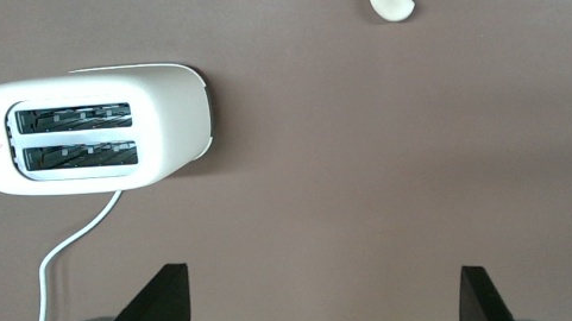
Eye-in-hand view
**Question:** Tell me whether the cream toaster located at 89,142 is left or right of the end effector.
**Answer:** left

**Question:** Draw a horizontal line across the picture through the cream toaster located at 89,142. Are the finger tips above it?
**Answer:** no

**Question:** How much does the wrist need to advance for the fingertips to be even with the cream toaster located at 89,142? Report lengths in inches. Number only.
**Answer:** 14

